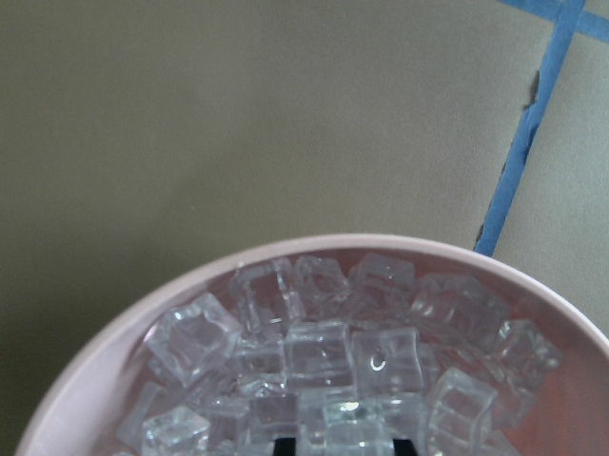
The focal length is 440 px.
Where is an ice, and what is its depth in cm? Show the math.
Pixel: (193, 337)
Edge pixels: (164, 364), (224, 309)
Size in the image = sqrt((224 - 164)**2 + (364 - 309)**2) = 81 px
True size ~ 2.9 cm
Distance = focal length * true size / size in the image = 440 * 2.9 / 81 = 15.8 cm
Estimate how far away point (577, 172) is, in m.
0.22
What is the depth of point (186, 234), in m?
0.21
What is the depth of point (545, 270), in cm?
22.5
